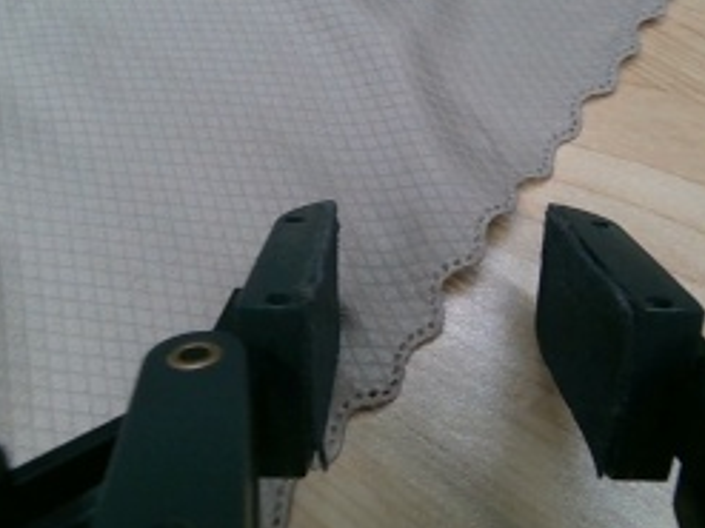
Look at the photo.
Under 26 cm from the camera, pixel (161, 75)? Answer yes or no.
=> yes
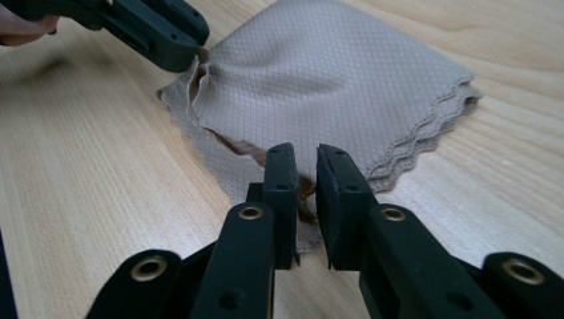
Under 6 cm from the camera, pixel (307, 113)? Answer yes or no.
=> no
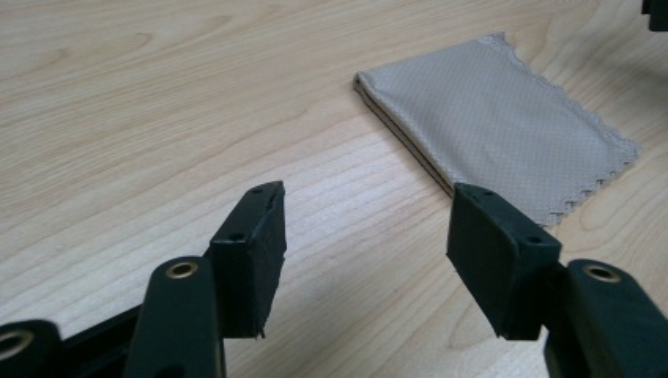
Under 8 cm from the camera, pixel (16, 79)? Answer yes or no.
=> no
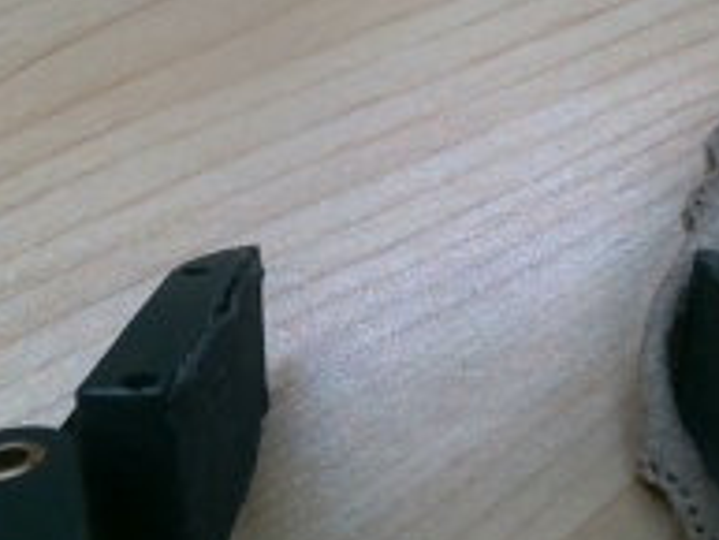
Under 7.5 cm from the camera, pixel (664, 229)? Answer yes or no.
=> no
